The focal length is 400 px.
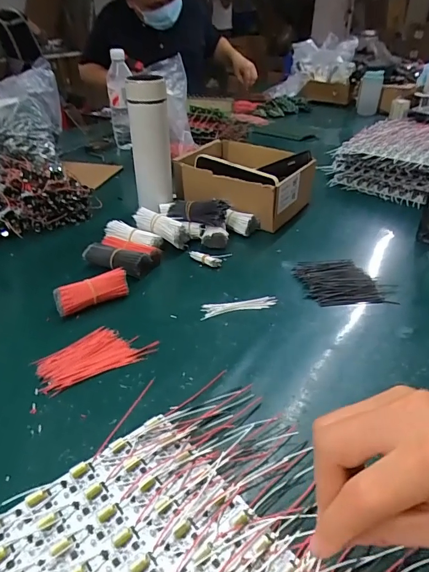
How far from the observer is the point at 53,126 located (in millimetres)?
877

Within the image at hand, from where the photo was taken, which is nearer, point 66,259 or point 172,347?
point 172,347

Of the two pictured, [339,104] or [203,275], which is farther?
[339,104]

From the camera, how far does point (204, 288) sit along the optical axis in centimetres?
54.6

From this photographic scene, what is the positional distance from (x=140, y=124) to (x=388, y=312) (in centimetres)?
46.0

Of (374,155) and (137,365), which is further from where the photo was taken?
(374,155)

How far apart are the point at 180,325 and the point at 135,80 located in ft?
1.170

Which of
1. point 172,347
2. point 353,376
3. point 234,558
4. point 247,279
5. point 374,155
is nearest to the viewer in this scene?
point 234,558

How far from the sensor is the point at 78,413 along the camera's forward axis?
0.374 metres

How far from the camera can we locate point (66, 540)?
0.909 ft

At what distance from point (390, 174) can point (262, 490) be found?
27.96 inches

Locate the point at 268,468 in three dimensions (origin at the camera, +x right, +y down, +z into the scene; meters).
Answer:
(0.044, 0.149, 0.328)

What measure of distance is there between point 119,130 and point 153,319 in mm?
687

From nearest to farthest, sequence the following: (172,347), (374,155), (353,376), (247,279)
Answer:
1. (353,376)
2. (172,347)
3. (247,279)
4. (374,155)

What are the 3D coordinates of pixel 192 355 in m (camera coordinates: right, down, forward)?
(-0.025, 0.077, 0.441)

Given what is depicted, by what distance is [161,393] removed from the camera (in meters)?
0.395

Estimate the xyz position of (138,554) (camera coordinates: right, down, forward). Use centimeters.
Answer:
(-5.2, 18.4, 27.4)

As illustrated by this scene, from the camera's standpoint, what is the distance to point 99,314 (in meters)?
0.490

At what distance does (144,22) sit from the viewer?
1296mm

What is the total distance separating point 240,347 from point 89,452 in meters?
0.189

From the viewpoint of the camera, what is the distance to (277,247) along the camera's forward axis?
2.090 ft

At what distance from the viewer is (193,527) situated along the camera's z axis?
0.289 m

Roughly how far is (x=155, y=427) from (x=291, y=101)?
1465 millimetres
